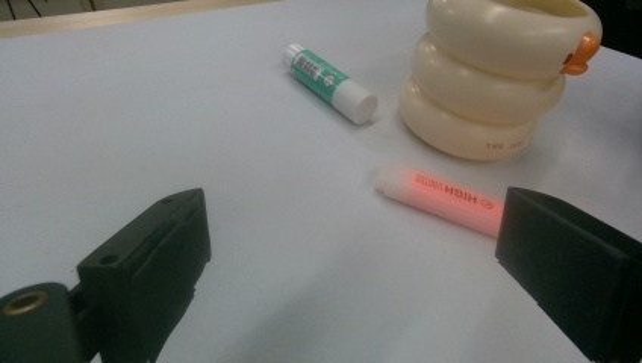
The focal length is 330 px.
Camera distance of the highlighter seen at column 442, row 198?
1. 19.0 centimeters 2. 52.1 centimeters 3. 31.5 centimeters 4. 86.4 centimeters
1.

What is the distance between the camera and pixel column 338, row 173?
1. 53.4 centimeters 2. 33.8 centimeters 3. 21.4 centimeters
3.

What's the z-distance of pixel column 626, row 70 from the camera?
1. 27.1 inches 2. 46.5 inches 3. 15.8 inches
3.

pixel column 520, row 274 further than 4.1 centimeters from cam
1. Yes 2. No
1.

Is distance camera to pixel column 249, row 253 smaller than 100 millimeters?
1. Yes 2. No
2.

